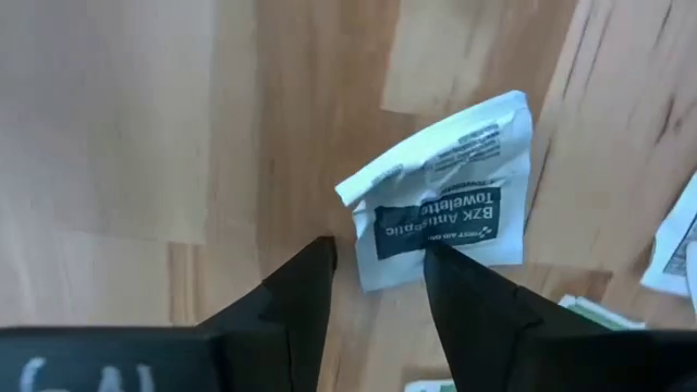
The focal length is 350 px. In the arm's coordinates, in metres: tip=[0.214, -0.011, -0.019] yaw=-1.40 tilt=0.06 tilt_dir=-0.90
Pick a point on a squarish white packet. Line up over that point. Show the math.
Squarish white packet: at (439, 192)
Going straight down, the gripper lands at: (383, 260)
Gap right in the image: about 0.012 m
Gap up in the image: about 0.026 m
Image right, in the arm's axes = (cos(yaw), sin(yaw)) = (cos(-1.40), sin(-1.40)) = (0.170, -0.985)
Image up, in the arm's axes = (-sin(yaw), cos(yaw)) = (0.985, 0.170)
Move = gap right * image right + gap up * image up = 0.012 * (0.170, -0.985) + 0.026 * (0.985, 0.170) = (0.028, -0.007) m
Goal = tip + move = (0.214, -0.011) + (0.028, -0.007) = (0.242, -0.018) m
Distance to move = sqrt(0.028^2 + (-0.007)^2) = 0.029 m
Lined up before moving (within 0.02 m)? 0.029 >= 0.02, so no
